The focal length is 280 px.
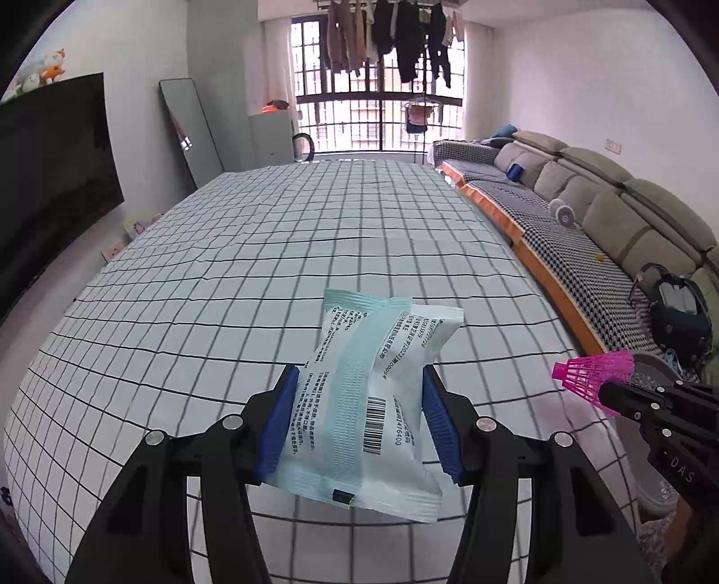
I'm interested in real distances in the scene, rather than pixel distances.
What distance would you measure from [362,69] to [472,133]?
5.584 feet

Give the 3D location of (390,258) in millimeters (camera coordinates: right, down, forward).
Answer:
(43, -59, 384)

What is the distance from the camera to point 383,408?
0.095 m

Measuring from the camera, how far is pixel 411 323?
0.401 ft

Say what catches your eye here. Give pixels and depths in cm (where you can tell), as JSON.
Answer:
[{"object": "shuttlecock", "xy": [592, 373]}, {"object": "checked tablecloth", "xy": [269, 251], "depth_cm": 41.0}]

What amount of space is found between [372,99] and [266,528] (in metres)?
4.065

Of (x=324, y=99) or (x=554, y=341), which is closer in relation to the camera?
(x=554, y=341)

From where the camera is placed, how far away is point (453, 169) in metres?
2.066

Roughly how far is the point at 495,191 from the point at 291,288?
175.9 cm

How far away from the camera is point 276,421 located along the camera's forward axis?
0.271 ft

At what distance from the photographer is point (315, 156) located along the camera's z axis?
337.7cm

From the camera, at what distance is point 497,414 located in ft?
0.652

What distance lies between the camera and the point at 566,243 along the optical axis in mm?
1039

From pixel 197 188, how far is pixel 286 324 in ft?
6.315

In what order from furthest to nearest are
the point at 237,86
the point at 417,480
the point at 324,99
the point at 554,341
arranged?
the point at 324,99 > the point at 237,86 > the point at 554,341 > the point at 417,480

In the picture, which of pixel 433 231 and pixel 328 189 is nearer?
pixel 433 231

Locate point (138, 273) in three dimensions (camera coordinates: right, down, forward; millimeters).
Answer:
(-414, -51, 389)

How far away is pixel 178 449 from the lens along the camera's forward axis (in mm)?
61
